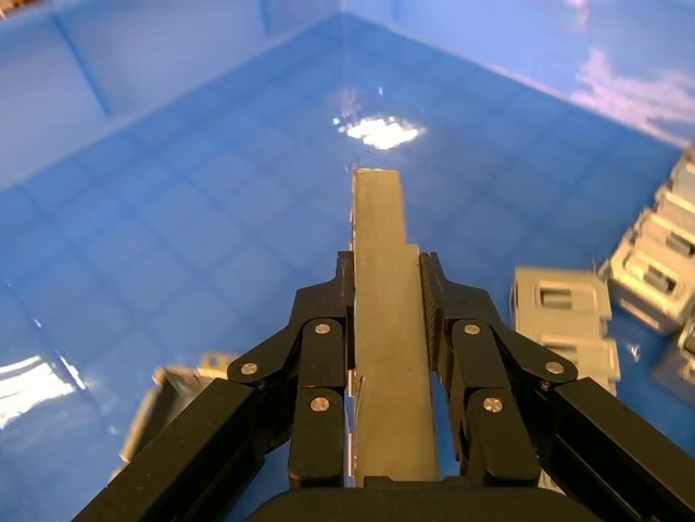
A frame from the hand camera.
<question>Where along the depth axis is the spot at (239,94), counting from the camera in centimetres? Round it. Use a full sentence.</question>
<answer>Along the camera's viewing axis, the spot at (239,94) is 31 cm out.</answer>
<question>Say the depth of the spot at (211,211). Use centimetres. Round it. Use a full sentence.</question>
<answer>The camera's distance to the spot at (211,211) comes out to 25 cm.</answer>
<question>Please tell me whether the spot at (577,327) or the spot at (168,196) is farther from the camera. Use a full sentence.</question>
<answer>Of the spot at (577,327) and the spot at (168,196), the one farther from the camera is the spot at (168,196).</answer>
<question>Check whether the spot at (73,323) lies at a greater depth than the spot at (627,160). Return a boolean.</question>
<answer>False</answer>
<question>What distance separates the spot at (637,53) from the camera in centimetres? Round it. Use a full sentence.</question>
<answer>The z-distance from the camera to the spot at (637,53) is 24 cm.</answer>
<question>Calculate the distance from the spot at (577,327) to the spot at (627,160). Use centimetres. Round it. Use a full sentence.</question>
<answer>As the crow flies, the spot at (577,327) to the spot at (627,160) is 13 cm.</answer>
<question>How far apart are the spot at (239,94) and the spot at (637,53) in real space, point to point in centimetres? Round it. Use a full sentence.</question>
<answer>Between the spot at (239,94) and the spot at (637,53), the distance is 23 cm.</answer>
